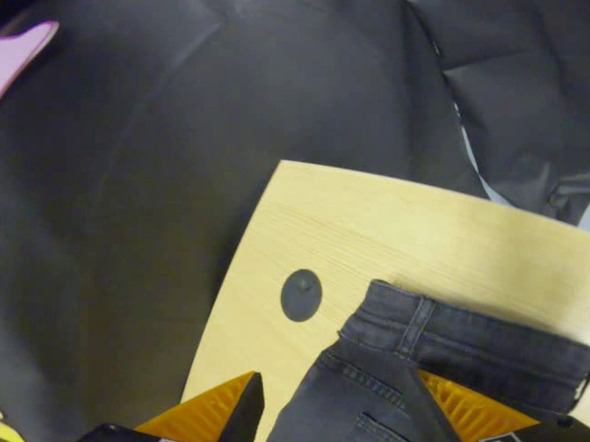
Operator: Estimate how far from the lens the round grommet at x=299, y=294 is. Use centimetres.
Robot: Approximately 18.6 cm
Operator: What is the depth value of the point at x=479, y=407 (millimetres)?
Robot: Approximately 75 mm
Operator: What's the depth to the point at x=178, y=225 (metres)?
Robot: Approximately 0.221 m
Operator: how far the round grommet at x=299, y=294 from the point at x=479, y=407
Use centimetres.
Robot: Approximately 13.3 cm
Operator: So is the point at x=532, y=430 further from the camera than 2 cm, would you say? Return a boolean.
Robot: True
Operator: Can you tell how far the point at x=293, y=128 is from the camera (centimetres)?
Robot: Approximately 25.9 cm
